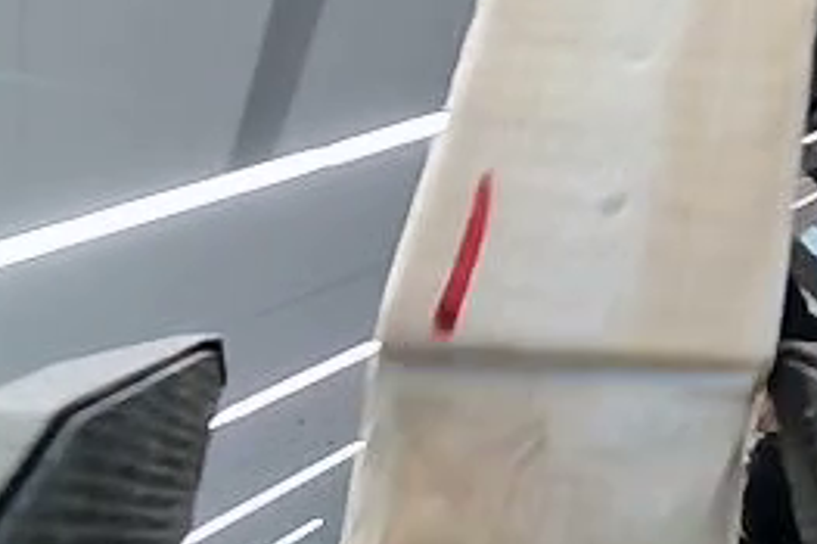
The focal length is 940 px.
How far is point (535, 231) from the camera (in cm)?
10.1
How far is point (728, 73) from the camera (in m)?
0.110
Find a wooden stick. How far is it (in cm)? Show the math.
Location: (582, 299)
Opposite edges: (458, 80), (796, 144)
Span in pixels = sqrt((796 - 458)^2 + (144 - 80)^2) = 344 px
Real span: about 3.9 cm
Depth = focal length * real span / span in pixels = 940 * 3.9 / 344 = 10.7 cm
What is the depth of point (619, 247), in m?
0.099
